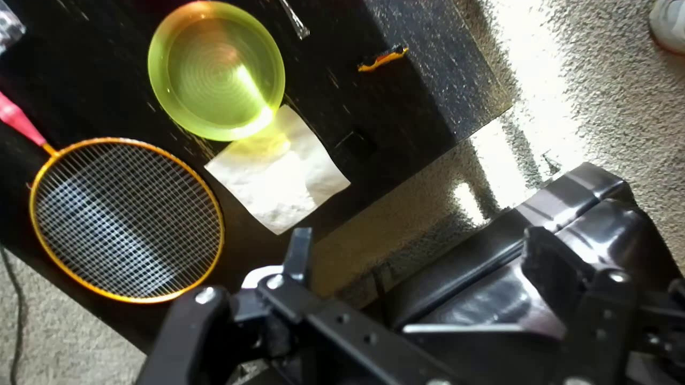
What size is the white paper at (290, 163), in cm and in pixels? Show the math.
Real size ≈ 16.4 cm
Edges: (239, 201), (320, 142)
Apparent size = sqrt((320 - 239)^2 + (201 - 142)^2) = 100 px
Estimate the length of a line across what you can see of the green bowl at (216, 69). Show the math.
Real size ≈ 18.6 cm
Edges: (161, 106), (270, 35)
Apparent size = sqrt((270 - 161)^2 + (106 - 35)^2) = 130 px
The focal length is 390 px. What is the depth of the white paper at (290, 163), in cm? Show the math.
Distance from the camera = focal length * real size / apparent size = 390 * 16.4 / 100 = 64.0 cm
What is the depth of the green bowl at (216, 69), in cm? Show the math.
Distance from the camera = focal length * real size / apparent size = 390 * 18.6 / 130 = 55.8 cm
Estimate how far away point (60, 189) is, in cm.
62.5
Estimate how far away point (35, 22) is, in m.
0.532
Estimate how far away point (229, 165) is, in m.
0.616
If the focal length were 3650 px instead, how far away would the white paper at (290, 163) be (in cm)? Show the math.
Distance from the camera = focal length * real size / apparent size = 3650 * 16.4 / 100 = 598.6 cm
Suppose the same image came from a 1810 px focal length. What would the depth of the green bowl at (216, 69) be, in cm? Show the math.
Distance from the camera = focal length * real size / apparent size = 1810 * 18.6 / 130 = 259.0 cm
